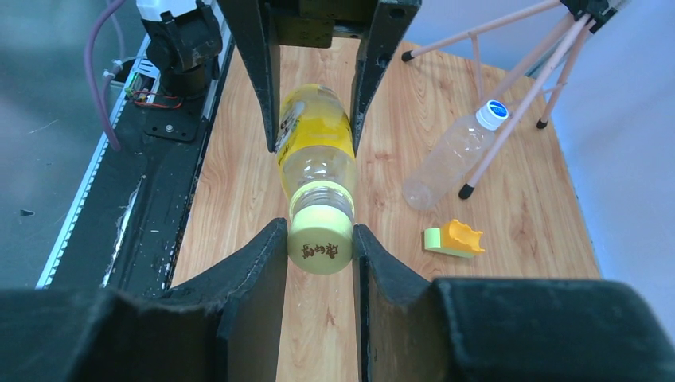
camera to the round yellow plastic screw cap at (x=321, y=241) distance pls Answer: approximately 13.8 centimeters
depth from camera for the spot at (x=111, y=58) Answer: approximately 52.8 centimeters
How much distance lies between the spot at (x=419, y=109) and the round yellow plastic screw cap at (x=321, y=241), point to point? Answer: approximately 58.7 centimeters
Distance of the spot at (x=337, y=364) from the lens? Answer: approximately 42.5 centimeters
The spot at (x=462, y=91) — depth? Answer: approximately 73.3 centimeters
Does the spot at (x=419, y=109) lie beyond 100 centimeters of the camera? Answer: no
